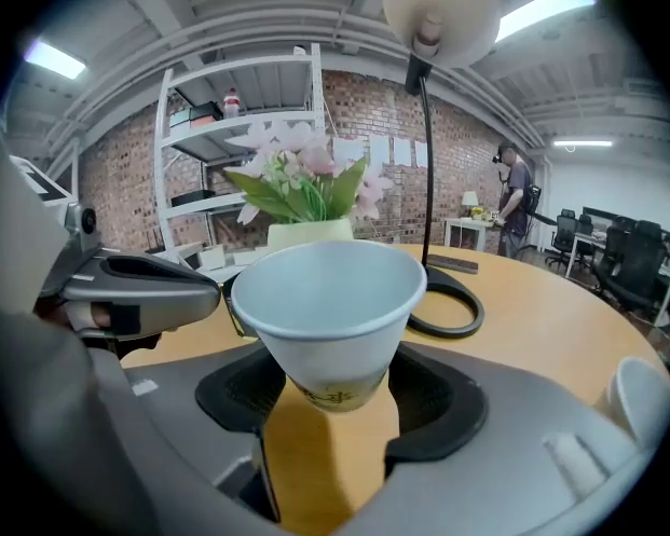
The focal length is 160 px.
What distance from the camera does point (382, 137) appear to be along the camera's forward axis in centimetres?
128.4

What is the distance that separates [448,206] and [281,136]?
7.286 ft

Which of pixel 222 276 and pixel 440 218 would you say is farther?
pixel 440 218

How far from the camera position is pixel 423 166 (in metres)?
1.460

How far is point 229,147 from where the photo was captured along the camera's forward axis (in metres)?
0.862

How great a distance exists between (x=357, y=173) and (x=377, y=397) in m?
0.236

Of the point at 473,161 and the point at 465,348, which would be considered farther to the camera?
the point at 473,161

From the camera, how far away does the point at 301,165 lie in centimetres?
14.9

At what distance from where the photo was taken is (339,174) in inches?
7.31

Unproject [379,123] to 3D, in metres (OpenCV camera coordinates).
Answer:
(0.429, -1.408, 1.227)

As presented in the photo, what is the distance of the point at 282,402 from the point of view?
12.1cm

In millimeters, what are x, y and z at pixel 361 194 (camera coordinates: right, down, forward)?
(39, -106, 221)

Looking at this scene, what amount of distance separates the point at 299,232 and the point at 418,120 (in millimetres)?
2138

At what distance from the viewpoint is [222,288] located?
175 millimetres

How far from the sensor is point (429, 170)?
246mm

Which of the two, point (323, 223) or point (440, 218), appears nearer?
point (323, 223)

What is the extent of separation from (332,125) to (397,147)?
680mm

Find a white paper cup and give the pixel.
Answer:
(329, 308)
